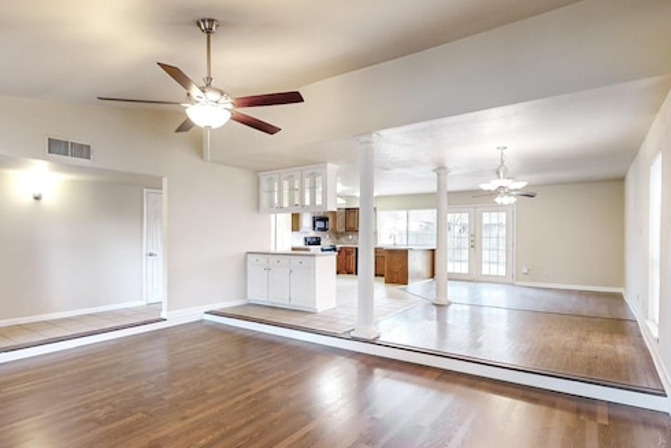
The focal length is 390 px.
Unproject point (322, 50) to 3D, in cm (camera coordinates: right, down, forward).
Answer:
(-13, -159, 361)

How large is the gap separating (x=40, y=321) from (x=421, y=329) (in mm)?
5316

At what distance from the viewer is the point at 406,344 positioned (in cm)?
440

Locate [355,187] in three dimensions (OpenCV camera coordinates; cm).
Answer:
(45, -89, 956)

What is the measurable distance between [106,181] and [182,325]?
2.57m

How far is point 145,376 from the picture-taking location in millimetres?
3671

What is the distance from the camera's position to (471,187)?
31.7ft

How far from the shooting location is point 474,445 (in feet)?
8.48

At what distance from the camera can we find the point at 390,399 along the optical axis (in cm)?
329

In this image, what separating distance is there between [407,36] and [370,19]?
1.65ft

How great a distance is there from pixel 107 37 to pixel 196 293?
4.00m

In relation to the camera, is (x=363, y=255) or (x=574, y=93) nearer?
(x=574, y=93)

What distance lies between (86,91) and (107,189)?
242cm

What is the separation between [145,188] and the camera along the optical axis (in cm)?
652

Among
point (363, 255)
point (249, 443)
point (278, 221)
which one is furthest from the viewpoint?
point (278, 221)

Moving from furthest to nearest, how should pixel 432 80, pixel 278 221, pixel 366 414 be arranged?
pixel 278 221, pixel 432 80, pixel 366 414

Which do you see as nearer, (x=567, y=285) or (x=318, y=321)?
(x=318, y=321)

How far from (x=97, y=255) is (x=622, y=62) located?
678 centimetres

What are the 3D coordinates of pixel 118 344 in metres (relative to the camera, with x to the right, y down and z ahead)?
(-2.76, 1.53, 4.69)

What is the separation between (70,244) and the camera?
18.4 feet

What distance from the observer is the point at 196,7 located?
8.73 feet

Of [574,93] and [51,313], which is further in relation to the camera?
[51,313]

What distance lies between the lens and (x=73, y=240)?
5.64 metres
